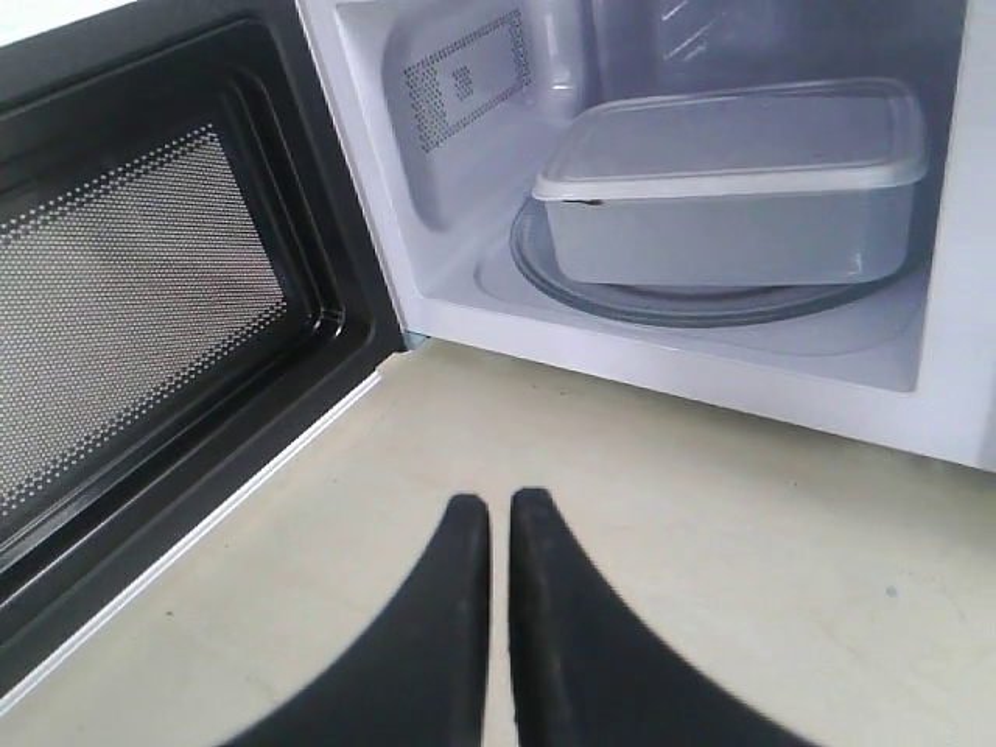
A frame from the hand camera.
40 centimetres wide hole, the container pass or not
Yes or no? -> Yes
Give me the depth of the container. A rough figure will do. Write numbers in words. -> Thirty-six centimetres
